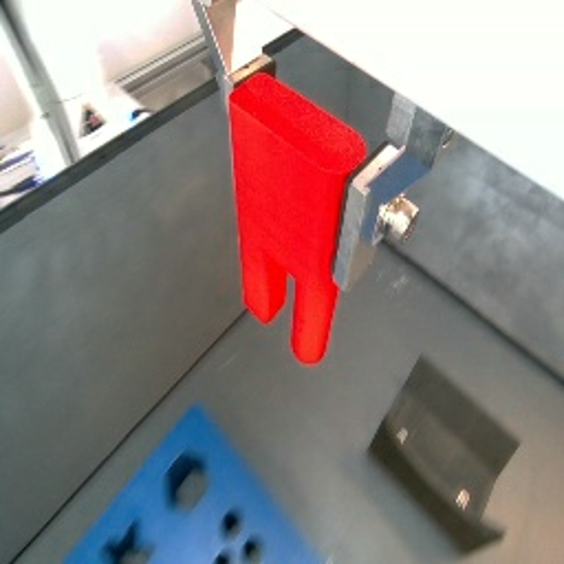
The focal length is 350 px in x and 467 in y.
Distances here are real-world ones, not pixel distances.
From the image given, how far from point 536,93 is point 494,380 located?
1.527 ft

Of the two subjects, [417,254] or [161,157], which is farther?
[417,254]

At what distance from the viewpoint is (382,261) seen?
21.04 inches

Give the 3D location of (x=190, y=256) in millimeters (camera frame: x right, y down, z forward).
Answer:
(-107, -26, 437)

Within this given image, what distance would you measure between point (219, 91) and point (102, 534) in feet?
1.309

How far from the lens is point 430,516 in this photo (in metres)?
0.360

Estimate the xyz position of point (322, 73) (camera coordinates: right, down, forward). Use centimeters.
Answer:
(7.4, -24.5, 53.2)

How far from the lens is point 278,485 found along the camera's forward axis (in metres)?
0.381

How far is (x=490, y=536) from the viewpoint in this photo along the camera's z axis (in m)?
0.300

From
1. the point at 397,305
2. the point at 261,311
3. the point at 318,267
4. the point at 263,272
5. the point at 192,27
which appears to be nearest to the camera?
the point at 318,267

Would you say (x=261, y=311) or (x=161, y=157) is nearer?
(x=261, y=311)

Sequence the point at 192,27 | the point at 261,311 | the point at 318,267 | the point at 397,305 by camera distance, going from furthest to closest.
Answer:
the point at 192,27 → the point at 397,305 → the point at 261,311 → the point at 318,267

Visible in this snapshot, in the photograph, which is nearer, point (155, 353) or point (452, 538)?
point (452, 538)

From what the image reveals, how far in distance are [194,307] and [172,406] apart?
9.5 centimetres

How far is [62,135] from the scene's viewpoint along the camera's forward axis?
0.484 meters

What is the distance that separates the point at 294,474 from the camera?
15.22 inches

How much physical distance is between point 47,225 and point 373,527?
16.33 inches

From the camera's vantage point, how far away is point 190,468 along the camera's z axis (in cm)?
37.6

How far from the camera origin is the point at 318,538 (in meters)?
0.357

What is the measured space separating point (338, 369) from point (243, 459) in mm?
147

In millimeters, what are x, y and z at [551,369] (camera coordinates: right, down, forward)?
(357, 82, 441)

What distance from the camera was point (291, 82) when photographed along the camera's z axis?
1.639 feet

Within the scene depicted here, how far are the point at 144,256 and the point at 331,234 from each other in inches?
13.01
